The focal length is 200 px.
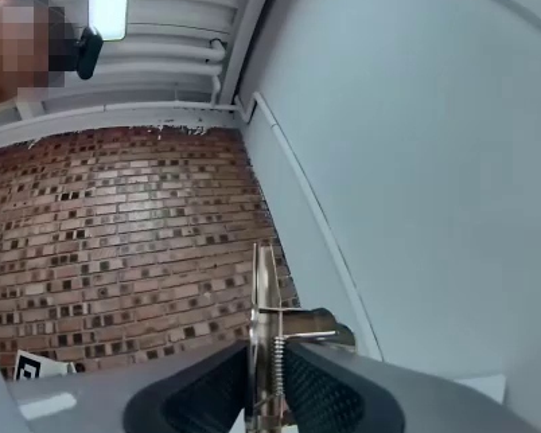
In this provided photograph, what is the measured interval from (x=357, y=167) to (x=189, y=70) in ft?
4.326

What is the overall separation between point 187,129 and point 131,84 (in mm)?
689

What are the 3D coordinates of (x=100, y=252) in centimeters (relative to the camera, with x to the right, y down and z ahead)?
(-79.5, 14.5, 77.6)

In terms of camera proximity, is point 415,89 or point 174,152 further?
point 174,152

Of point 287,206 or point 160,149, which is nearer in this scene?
point 287,206

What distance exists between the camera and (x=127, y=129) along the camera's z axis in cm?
120.2

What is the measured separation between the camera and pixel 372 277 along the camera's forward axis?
617mm

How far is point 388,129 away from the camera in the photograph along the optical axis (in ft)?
1.771

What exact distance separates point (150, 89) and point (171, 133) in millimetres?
591

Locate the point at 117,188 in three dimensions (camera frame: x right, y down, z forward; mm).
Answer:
(-830, -170, 966)

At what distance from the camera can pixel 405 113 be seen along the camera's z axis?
1.585ft

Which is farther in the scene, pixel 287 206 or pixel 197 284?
pixel 287 206

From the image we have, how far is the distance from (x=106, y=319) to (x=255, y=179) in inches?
44.54

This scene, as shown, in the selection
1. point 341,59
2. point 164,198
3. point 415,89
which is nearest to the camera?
point 415,89

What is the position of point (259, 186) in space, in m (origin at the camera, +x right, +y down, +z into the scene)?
(-0.075, -0.200, 1.336)

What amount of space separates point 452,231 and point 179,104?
1613mm

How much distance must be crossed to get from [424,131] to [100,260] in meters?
1.286

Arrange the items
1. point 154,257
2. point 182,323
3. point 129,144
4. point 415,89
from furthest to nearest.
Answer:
point 129,144 → point 154,257 → point 182,323 → point 415,89

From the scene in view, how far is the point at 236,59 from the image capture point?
1319mm

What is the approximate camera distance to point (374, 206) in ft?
1.983

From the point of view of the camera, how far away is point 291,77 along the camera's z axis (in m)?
0.938

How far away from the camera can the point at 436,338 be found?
0.402 m

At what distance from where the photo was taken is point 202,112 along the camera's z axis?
1.560m
